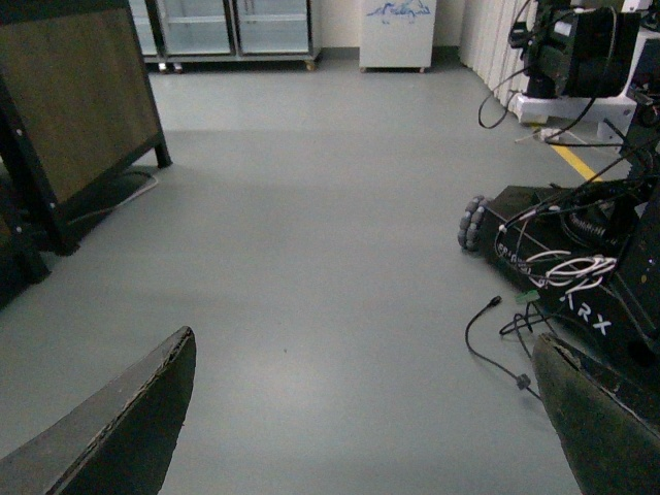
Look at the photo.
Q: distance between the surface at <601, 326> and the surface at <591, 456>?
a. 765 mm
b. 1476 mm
a.
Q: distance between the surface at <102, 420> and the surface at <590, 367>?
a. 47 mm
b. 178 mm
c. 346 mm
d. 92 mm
d.
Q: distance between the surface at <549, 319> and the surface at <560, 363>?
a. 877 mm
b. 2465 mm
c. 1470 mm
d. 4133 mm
a.
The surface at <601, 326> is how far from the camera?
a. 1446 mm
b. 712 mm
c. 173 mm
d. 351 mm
b.
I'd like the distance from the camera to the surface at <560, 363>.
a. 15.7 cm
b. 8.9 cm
b.
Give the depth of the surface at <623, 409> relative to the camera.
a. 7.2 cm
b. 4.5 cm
a.
